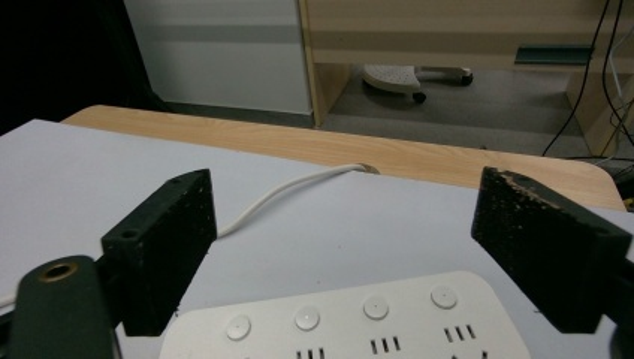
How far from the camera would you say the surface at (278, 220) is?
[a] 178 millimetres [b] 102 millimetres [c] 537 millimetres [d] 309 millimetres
[d] 309 millimetres

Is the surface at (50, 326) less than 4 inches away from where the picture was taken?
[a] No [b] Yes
[b] Yes

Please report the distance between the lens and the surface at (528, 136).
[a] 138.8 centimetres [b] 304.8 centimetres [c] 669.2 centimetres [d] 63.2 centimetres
[a] 138.8 centimetres

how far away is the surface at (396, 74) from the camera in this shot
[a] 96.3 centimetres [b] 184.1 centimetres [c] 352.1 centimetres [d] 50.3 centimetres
[b] 184.1 centimetres

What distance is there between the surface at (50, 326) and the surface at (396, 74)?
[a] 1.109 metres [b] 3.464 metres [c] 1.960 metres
[c] 1.960 metres

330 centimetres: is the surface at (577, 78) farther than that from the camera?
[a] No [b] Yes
[a] No

